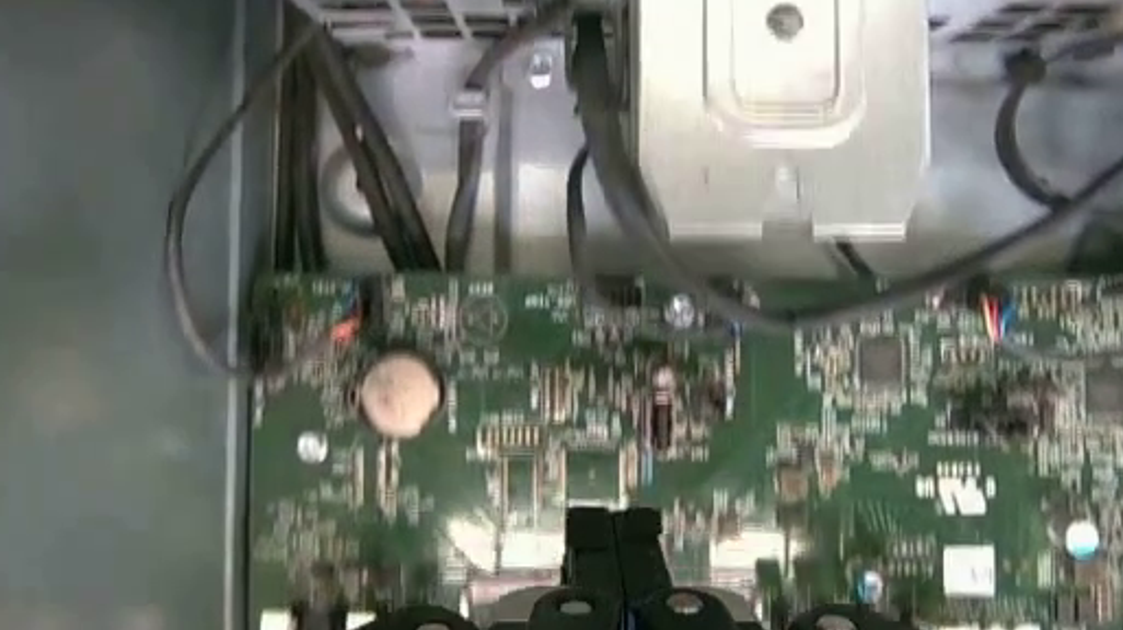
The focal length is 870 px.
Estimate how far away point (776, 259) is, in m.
0.234
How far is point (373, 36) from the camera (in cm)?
22.9
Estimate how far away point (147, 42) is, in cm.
17.4
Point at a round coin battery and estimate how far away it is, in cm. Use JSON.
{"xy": [397, 390], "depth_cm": 21.8}
